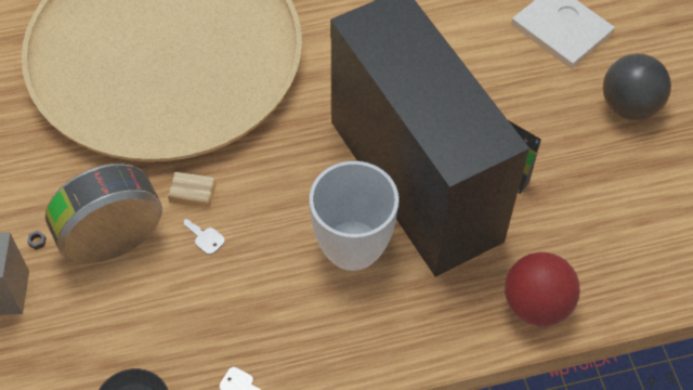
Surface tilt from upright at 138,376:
41 deg
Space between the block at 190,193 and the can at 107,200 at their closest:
2.0 centimeters
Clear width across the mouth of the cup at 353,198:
6.2 centimeters
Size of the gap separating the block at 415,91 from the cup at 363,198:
1.0 centimeters
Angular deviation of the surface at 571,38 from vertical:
90 deg
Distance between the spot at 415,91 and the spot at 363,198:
11.4 centimeters
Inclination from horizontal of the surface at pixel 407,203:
90 deg
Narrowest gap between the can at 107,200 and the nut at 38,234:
2.1 centimeters
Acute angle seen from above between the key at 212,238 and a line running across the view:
42 deg
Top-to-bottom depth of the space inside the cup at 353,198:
7.0 centimeters
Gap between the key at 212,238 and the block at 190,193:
1.4 centimeters
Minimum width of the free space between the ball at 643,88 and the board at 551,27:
3.6 centimeters
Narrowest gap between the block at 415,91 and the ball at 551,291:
3.1 centimeters
